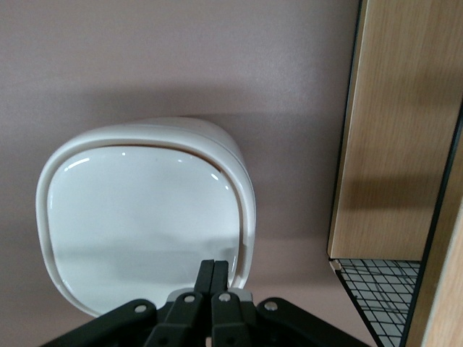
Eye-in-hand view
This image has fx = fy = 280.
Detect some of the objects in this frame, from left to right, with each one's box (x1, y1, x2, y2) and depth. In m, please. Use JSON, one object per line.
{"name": "wooden cabinet", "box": [328, 0, 463, 347], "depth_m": 0.256}
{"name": "black wire rack", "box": [334, 260, 420, 347], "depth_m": 0.270}

